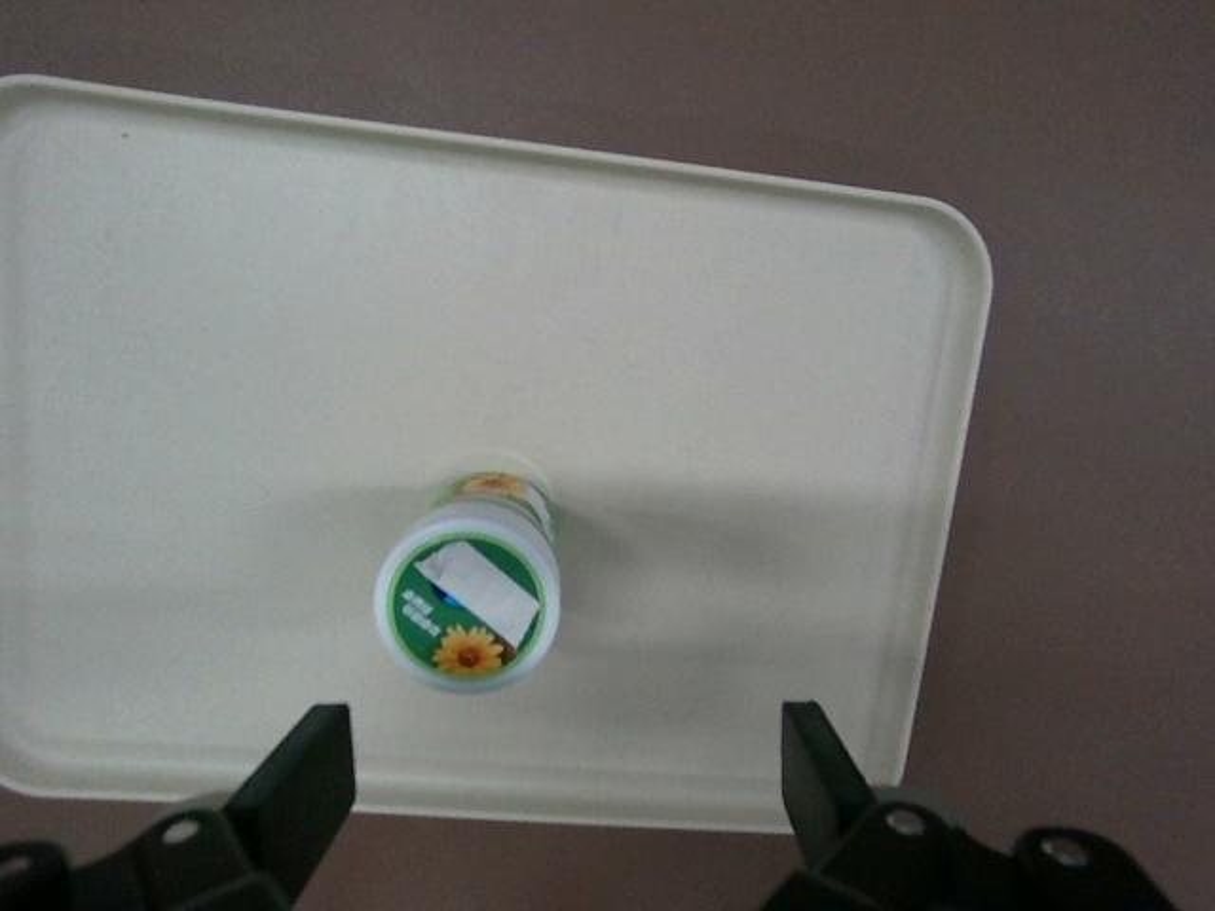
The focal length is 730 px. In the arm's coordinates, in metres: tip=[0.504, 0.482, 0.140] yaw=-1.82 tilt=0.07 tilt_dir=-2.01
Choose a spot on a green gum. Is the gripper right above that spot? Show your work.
Green gum: at (469, 598)
Going straight down, the gripper lands at: (568, 537)
Gap right in the image ≈ -0.029 m
Gap up in the image ≈ 0.004 m
Image right, in the arm's axes = (cos(yaw), sin(yaw)) = (cos(-1.82), sin(-1.82)) = (-0.247, -0.969)
Image up, in the arm's axes = (-sin(yaw), cos(yaw)) = (0.969, -0.247)
Move = gap right × image right + gap up × image up = -0.029 × (-0.247, -0.969) + 0.004 × (0.969, -0.247) = (0.011, 0.027) m
Goal = tip + move = (0.504, 0.482) + (0.011, 0.027) = (0.515, 0.509) m
Distance to move = √(0.011² + 0.027²) = 0.029 m
Lined up (within 0.02 m)? 0.029 ≥ 0.02, so no
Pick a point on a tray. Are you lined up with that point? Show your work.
Tray: at (796, 380)
Going straight down, the gripper lands at: (568, 537)
Gap right in the image ≈ 0.094 m
Gap up in the image ≈ 0.061 m
Image right, in the arm's axes = (cos(yaw), sin(yaw)) = (cos(-1.82), sin(-1.82)) = (-0.247, -0.969)
Image up, in the arm's axes = (-sin(yaw), cos(yaw)) = (0.969, -0.247)
Move = gap right × image right + gap up × image up = 0.094 × (-0.247, -0.969) + 0.061 × (0.969, -0.247) = (0.036, -0.106) m
Goal = tip + move = (0.504, 0.482) + (0.036, -0.106) = (0.540, 0.376) m
Distance to move = √(0.036² + (-0.106)²) = 0.112 m
Lined up (within 0.02 m)? 0.112 ≥ 0.02, so no
